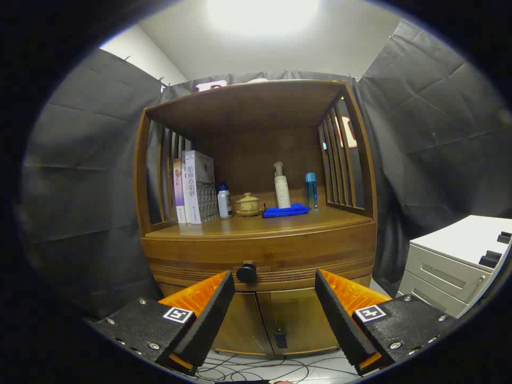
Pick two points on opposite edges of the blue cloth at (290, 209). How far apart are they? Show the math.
Actual size: about 13.4 cm
Edge pixels: (262, 213), (307, 207)
Size in the image = sqrt((307 - 262)^2 + (213 - 207)^2) = 45 px
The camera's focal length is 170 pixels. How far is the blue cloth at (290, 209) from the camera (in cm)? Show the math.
Distance = focal length * actual size / size in the image = 170 * 13.4 / 45 = 50.6 cm
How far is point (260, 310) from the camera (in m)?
0.333
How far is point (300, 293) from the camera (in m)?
0.327
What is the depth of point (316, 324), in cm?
33.2
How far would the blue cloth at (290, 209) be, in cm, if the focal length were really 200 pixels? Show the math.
Distance = focal length * actual size / size in the image = 200 * 13.4 / 45 = 59.6 cm
